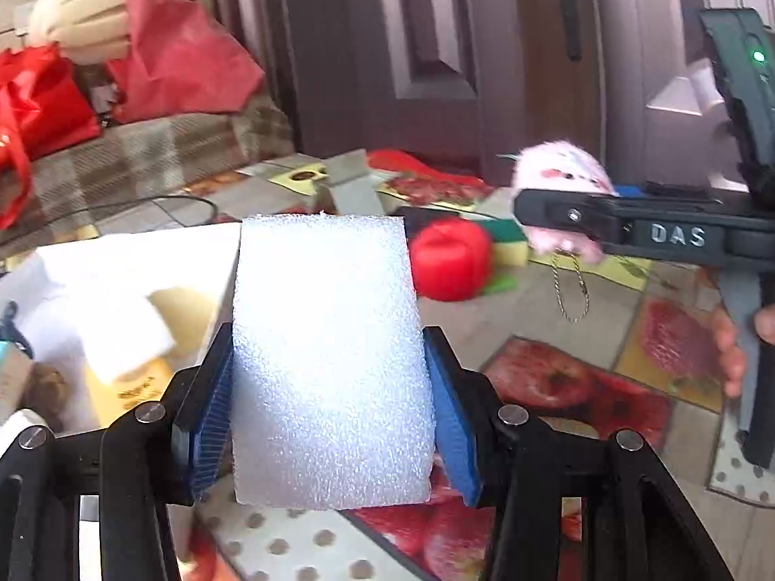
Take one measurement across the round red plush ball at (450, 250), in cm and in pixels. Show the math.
Physical size ≈ 6.3 cm
Edge pixels: (450, 219), (450, 301)
Size in the image = 301 - 219 = 82 px
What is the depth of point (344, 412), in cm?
9.6
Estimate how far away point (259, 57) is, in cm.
88.5
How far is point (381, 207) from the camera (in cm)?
46.8
